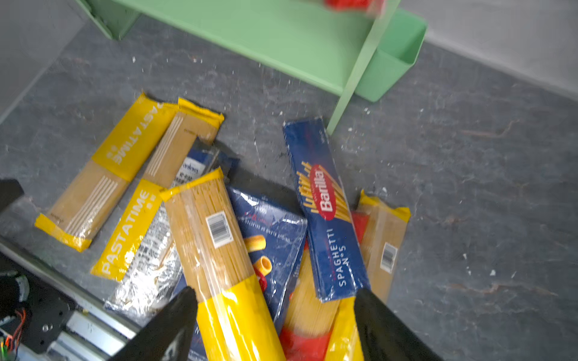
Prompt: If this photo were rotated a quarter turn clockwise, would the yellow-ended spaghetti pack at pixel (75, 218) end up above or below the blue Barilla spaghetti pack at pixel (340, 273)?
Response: above

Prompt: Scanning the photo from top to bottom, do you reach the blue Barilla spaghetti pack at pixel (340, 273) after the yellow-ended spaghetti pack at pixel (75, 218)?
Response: yes

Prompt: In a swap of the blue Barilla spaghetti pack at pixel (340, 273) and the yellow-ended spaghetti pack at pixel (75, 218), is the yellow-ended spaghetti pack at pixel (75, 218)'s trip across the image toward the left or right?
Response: right

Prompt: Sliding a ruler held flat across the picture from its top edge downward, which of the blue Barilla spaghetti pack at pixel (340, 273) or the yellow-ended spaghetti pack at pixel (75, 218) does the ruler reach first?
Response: the yellow-ended spaghetti pack

